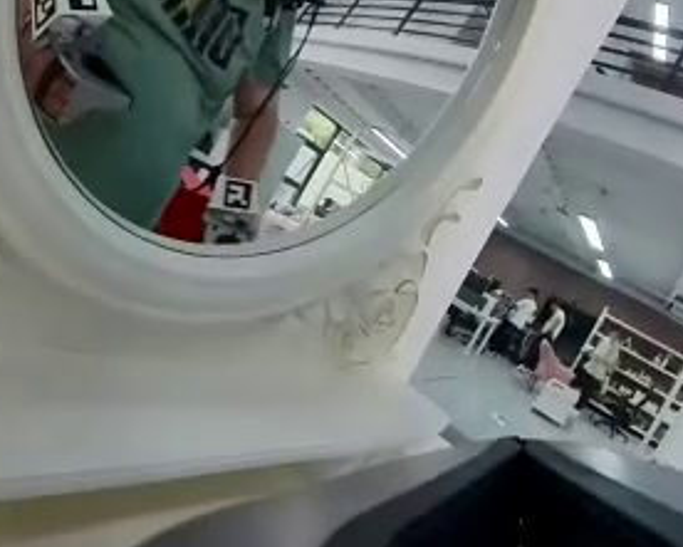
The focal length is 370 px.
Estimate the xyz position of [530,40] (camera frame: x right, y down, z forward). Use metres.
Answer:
(0.230, -0.325, 0.412)

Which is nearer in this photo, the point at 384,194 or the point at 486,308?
the point at 384,194

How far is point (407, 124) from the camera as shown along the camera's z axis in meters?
3.963

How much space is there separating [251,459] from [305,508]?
0.270m

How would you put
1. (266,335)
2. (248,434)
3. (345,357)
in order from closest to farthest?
(248,434), (266,335), (345,357)

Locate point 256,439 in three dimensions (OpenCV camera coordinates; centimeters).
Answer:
(-8.2, 14.3, 34.1)

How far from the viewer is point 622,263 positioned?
3.908 metres

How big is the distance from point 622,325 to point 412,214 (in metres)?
5.162

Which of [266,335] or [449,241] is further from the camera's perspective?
[449,241]

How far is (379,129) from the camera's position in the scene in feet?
13.720

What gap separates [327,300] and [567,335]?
17.198ft

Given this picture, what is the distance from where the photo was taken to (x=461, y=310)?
18.141ft

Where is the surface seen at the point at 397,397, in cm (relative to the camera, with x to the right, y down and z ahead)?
(7.2, 18.0, 54.0)

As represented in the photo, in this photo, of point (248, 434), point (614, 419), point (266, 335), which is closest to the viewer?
point (248, 434)

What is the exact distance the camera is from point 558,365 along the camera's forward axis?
461.8 cm

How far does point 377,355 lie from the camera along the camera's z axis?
0.555 metres

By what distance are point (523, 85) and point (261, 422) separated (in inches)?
21.34

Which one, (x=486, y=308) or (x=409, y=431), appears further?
(x=486, y=308)

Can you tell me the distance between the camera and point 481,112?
0.436 meters

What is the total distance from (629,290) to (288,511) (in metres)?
5.517

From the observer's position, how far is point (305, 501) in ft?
0.269

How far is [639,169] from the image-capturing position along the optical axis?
7.479 ft

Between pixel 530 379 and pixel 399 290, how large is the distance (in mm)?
5255
